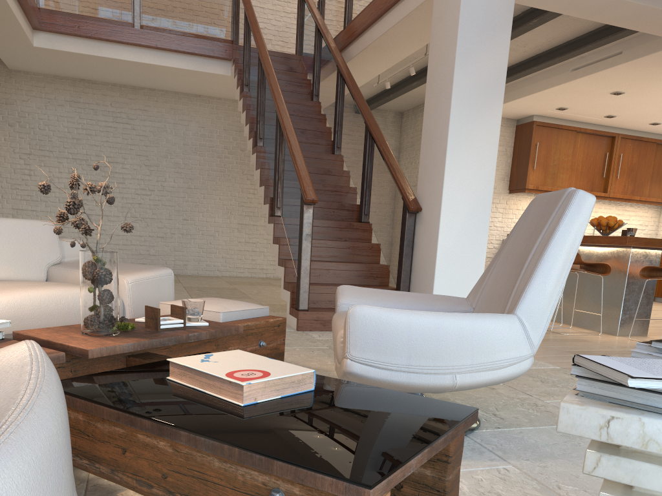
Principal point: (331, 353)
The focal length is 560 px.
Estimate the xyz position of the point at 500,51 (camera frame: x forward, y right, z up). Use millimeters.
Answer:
(4228, 1268, 2265)

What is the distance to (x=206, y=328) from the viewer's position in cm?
215

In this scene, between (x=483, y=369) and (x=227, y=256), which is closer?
(x=483, y=369)

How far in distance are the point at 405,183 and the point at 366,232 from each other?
2.87ft

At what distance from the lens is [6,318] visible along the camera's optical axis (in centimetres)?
252

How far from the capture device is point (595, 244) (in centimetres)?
536

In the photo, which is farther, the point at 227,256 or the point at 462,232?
the point at 227,256

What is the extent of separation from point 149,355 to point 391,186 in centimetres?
362

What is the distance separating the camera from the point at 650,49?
5.84 m

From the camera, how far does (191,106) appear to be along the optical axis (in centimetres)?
898

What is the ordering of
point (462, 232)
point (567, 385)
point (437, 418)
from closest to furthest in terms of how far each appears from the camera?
point (437, 418)
point (567, 385)
point (462, 232)

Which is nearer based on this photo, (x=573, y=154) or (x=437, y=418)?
(x=437, y=418)

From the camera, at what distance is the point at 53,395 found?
0.80 m

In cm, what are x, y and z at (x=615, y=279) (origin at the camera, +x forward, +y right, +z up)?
(538, 271, 70)

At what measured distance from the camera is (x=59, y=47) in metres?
7.08

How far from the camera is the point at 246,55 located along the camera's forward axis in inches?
268

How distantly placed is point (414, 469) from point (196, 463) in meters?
0.46

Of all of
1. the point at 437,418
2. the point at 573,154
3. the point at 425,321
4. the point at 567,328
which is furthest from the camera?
the point at 573,154

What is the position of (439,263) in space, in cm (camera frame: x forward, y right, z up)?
(444, 86, 70)

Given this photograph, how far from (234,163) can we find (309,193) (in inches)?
218

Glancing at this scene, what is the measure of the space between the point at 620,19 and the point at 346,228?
9.65 ft

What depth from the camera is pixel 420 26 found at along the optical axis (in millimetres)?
5599

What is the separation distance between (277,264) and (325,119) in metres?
2.77
